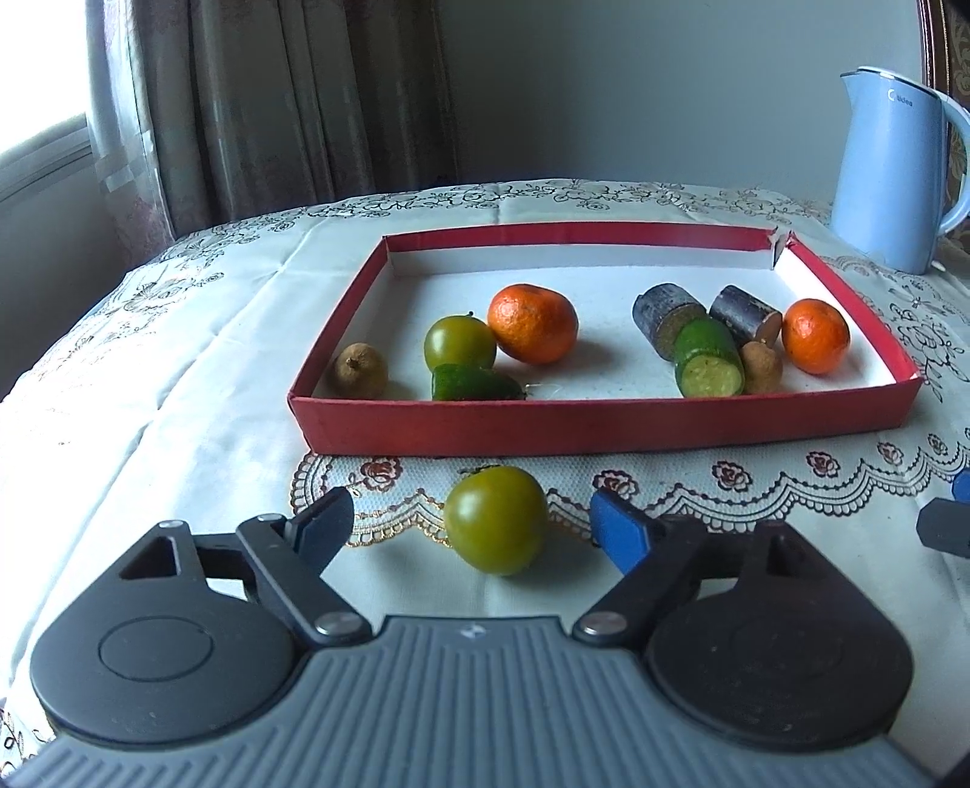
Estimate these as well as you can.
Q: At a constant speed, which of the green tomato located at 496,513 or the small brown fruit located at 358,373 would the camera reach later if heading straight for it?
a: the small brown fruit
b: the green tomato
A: a
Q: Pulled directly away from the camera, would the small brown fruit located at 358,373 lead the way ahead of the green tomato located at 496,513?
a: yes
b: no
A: a
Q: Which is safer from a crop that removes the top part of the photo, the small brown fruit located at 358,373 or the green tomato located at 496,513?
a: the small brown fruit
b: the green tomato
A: b
